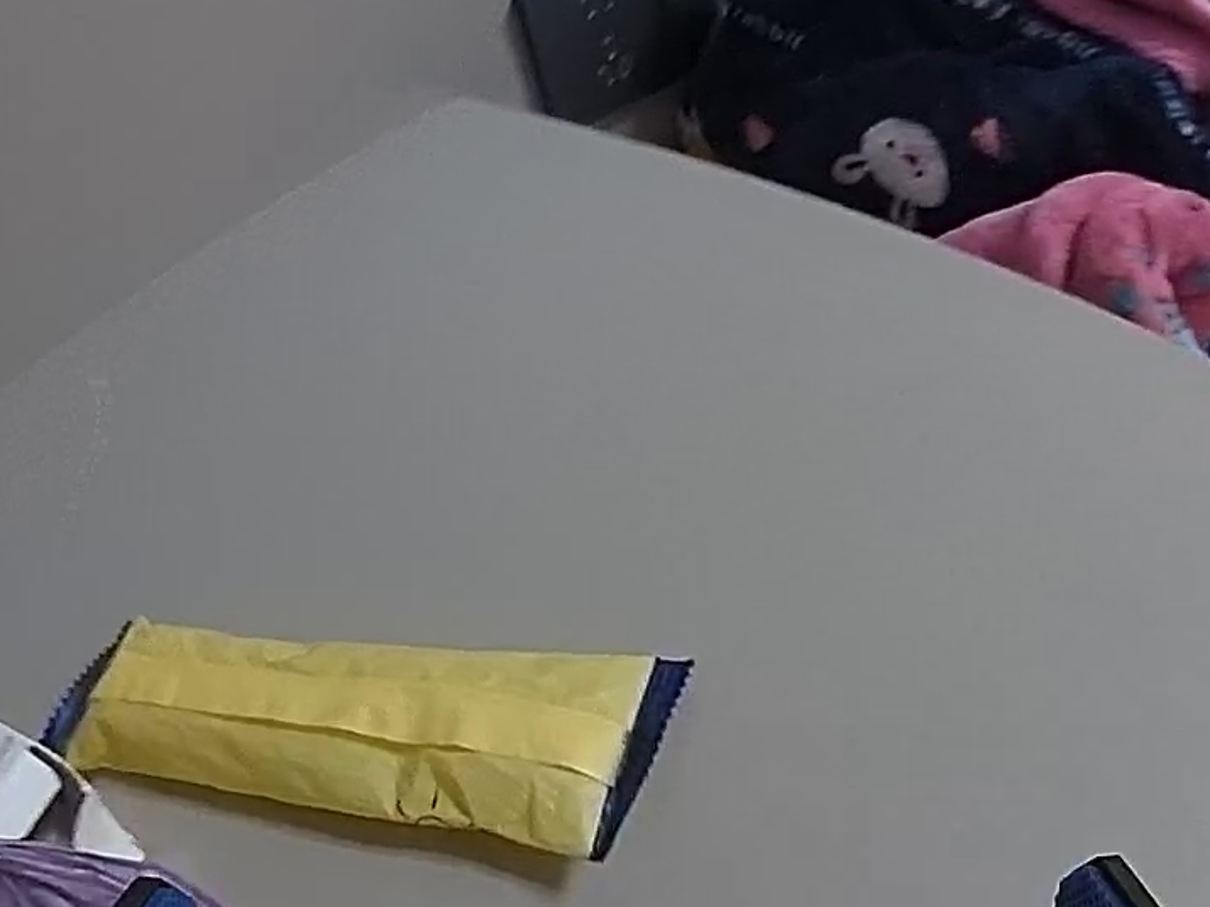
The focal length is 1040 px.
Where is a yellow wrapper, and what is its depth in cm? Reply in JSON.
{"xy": [508, 745], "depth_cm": 19.4}
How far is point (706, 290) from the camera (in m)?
0.30
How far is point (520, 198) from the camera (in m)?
0.37
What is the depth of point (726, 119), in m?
0.47
